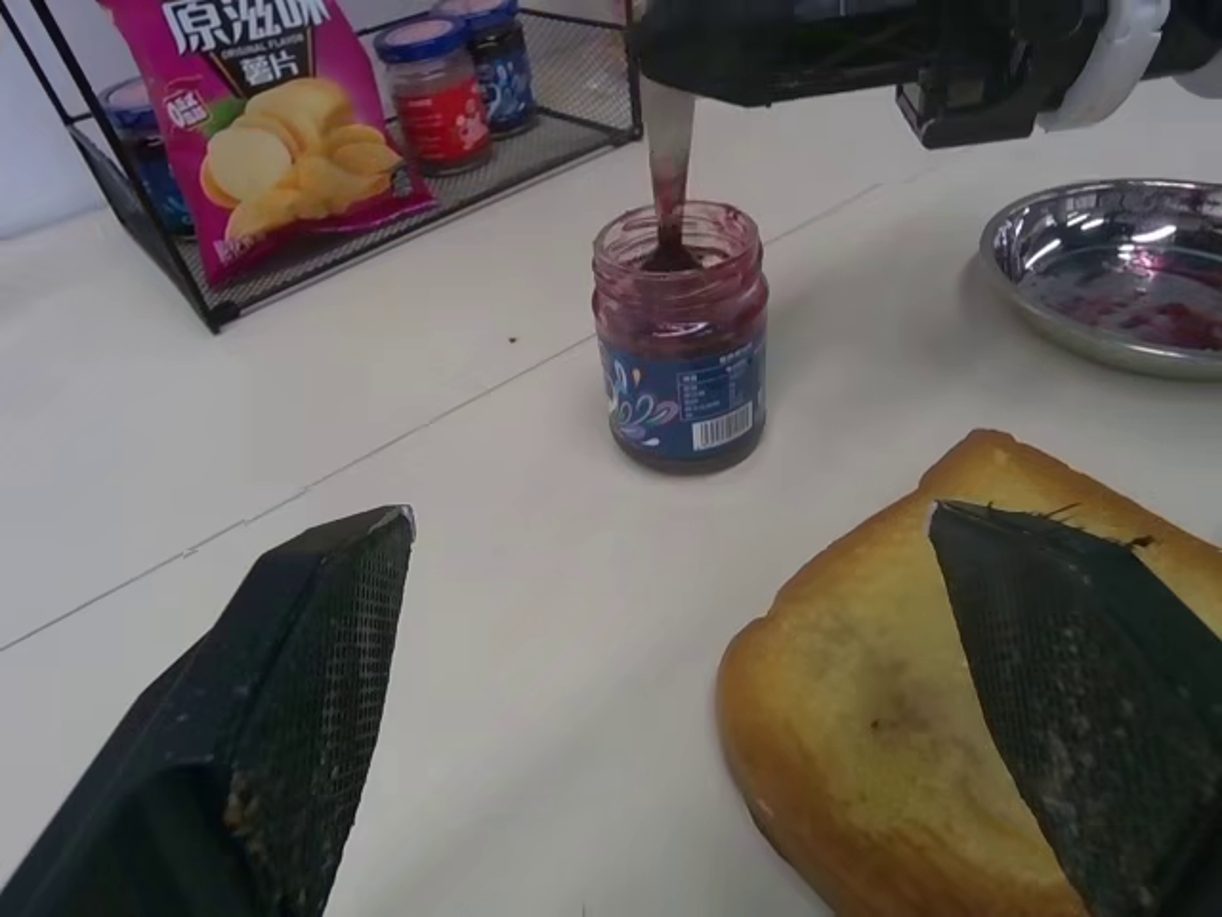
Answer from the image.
approx. length of the jam (inches) = 3.4
the jam-smeared metal dish camera depth (inches) = 13.2
the jam width across (inches) = 2.1
